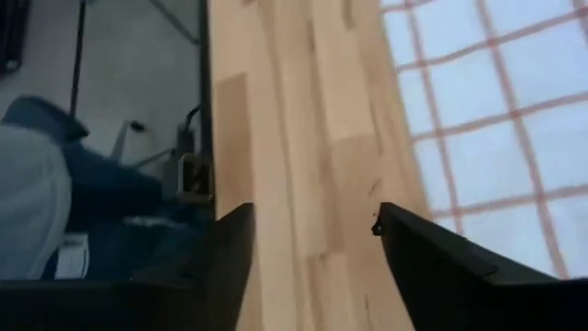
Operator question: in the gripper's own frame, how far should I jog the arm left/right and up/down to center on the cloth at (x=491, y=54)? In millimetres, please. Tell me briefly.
Move 154 mm to the right and 57 mm up.
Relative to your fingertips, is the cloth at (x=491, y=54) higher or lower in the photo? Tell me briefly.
The cloth at (x=491, y=54) is higher in the photo.
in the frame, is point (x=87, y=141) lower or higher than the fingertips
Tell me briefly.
In the frame, point (x=87, y=141) appears higher than the fingertips.
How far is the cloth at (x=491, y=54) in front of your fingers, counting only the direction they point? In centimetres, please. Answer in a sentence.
The forward offset of the cloth at (x=491, y=54) from the gripper's fingertips along the gripper's pointing direction is 16.7 cm.
